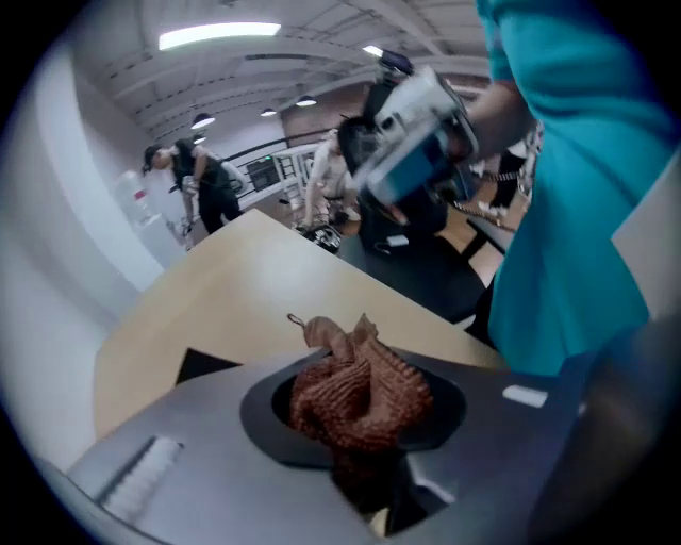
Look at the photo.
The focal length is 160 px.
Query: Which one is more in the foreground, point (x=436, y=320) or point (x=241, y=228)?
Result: point (x=436, y=320)
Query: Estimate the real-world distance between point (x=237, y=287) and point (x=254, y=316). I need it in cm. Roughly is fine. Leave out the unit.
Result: 10
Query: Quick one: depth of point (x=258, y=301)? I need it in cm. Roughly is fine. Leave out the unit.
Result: 28
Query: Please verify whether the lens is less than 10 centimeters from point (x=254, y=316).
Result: no
